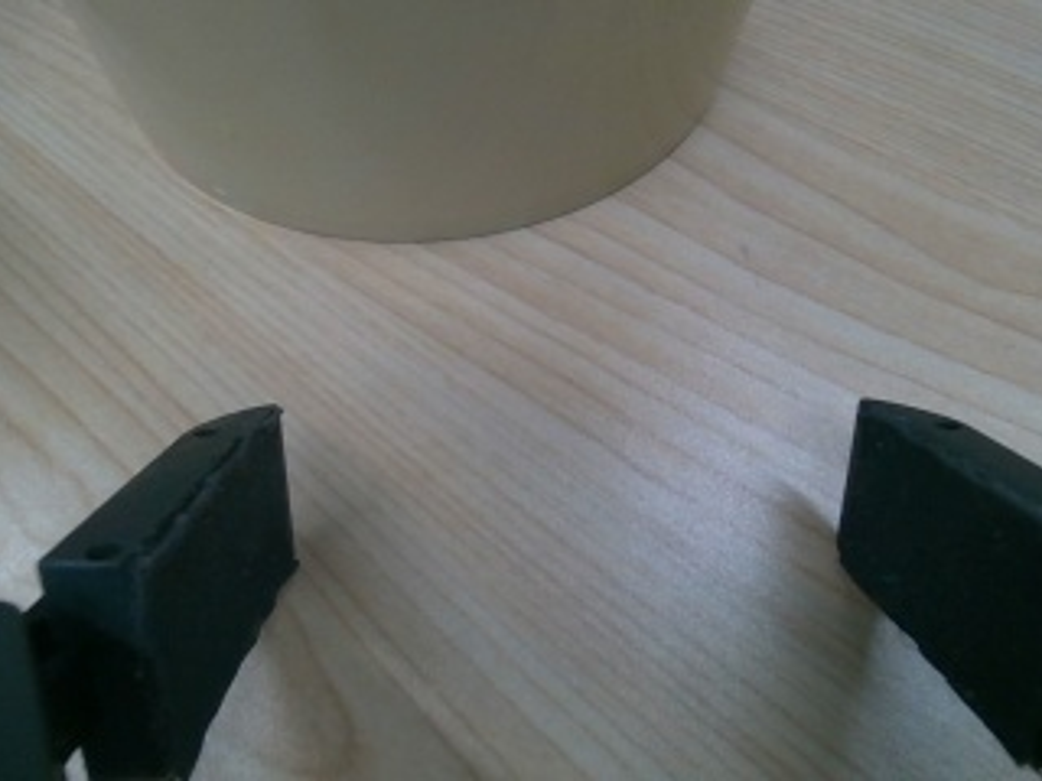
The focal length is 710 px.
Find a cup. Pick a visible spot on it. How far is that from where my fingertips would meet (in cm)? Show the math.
Where the fingertips would meet: pixel (562, 431), depth ~ 11.2 cm
Cup: pixel (385, 122), depth ~ 10.7 cm
Ahead = object depth - fingertip depth = 10.7 - 11.2 = -0.5 cm
Right of the fingertips ~ -2.7 cm
Down from the fingertips ~ -4.7 cm
Total distance = sqrt(ahead**2 + right**2 + down**2) = sqrt((-0.5)**2 + (-2.7)**2 + (-4.7)**2) = 5.4 cm
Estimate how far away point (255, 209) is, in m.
0.13
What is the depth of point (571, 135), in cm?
11.8
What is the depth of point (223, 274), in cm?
12.7
